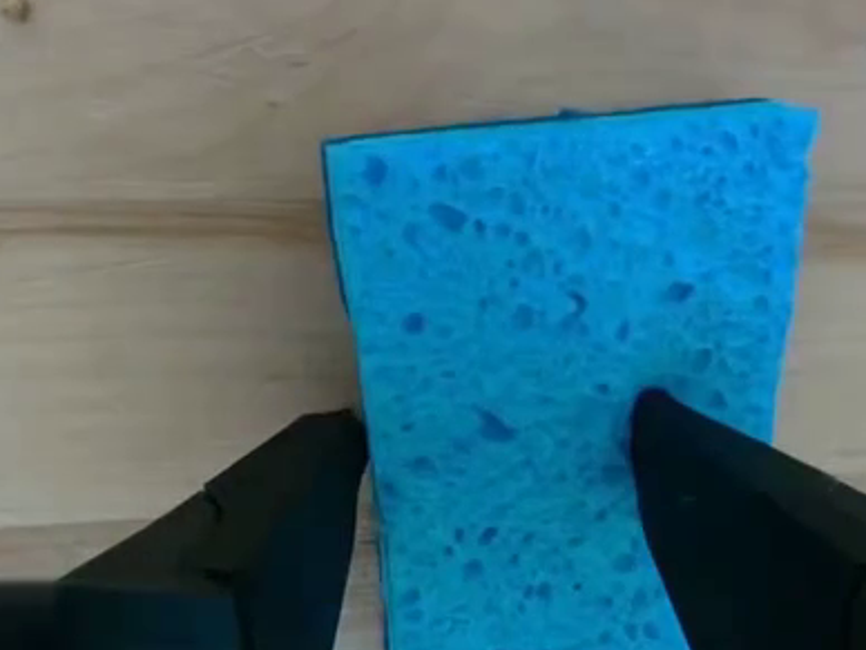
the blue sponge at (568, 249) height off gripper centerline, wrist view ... 29 millimetres up
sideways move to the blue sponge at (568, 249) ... 9 millimetres right
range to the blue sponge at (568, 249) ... 92 millimetres
